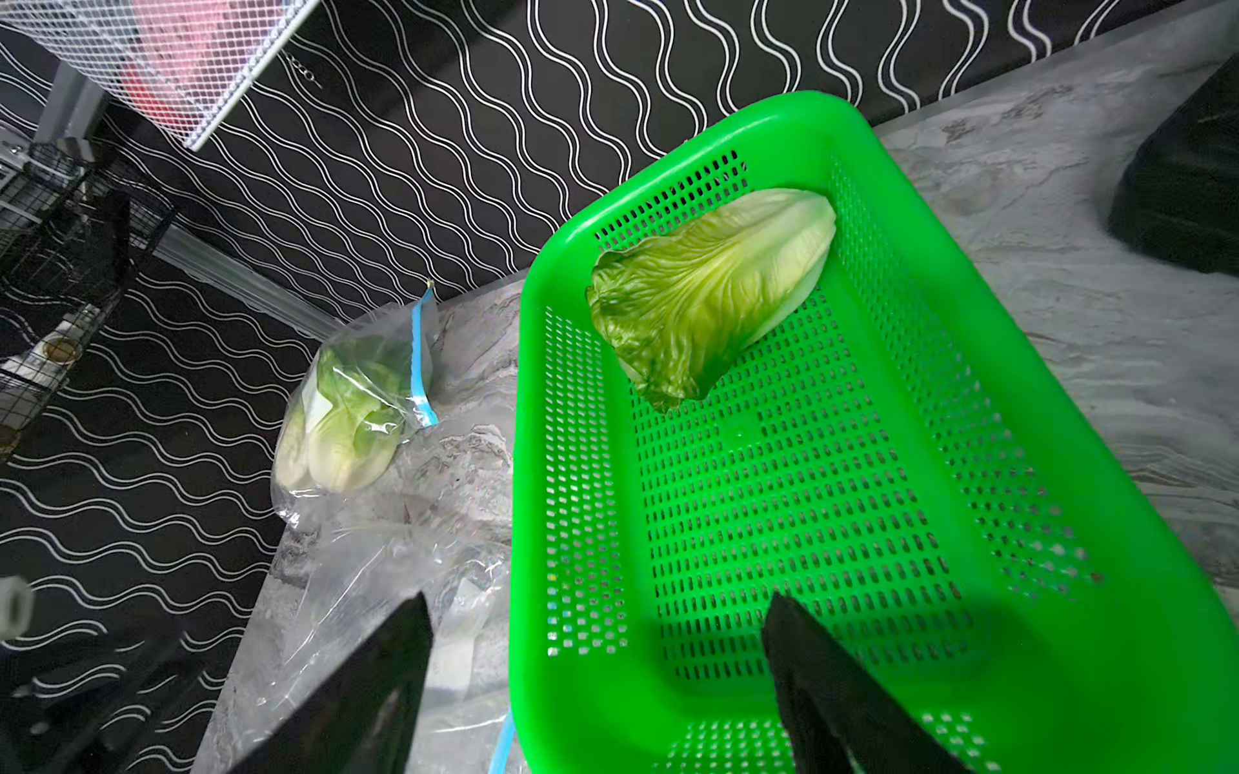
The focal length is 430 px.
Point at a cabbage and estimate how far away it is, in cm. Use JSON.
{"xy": [686, 297], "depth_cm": 26.6}
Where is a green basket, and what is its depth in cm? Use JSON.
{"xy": [888, 474], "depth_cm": 25.0}
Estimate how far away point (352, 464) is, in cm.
50.9
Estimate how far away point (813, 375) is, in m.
0.296
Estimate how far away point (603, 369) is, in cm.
38.9
